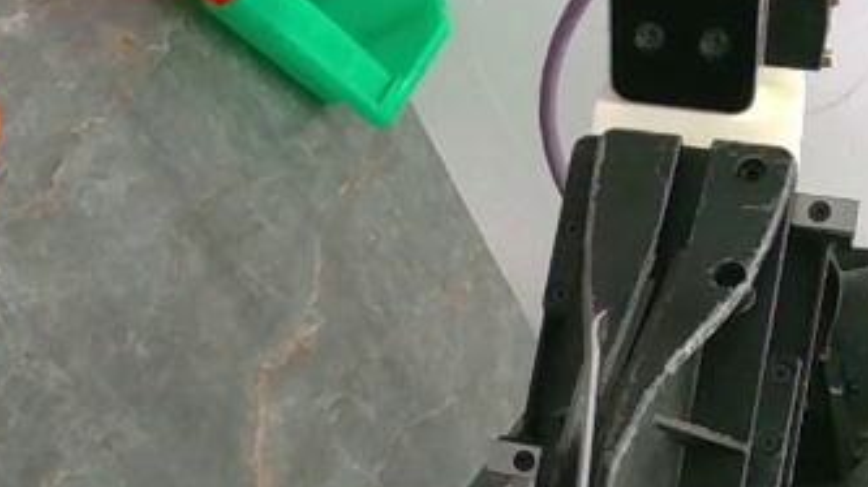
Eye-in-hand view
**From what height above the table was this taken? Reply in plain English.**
The camera is at 29.0 cm.

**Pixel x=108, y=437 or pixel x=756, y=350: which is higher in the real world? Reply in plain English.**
It's pixel x=756, y=350.

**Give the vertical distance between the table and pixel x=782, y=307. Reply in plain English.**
Its height is 23.7 cm.

